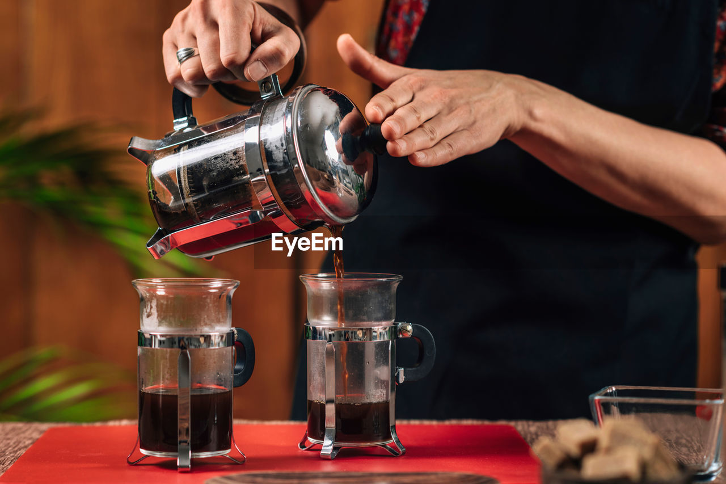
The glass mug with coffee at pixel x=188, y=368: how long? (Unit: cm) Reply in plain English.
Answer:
From one end to the other, the glass mug with coffee at pixel x=188, y=368 is roughly 14.3 cm.
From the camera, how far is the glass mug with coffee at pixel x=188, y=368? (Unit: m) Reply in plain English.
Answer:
The distance from the camera to the glass mug with coffee at pixel x=188, y=368 is 0.788 m.
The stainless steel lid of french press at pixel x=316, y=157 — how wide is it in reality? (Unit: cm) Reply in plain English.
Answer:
The stainless steel lid of french press at pixel x=316, y=157 is roughly 10.3 cm across.
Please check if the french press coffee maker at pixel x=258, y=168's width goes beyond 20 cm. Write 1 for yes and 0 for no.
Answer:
0
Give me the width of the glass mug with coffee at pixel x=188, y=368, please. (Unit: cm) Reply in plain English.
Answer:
The real width of the glass mug with coffee at pixel x=188, y=368 is roughly 8.5 cm.
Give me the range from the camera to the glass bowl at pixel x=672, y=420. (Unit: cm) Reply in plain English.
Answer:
Along the camera's viewing axis, the glass bowl at pixel x=672, y=420 is 73.1 cm out.
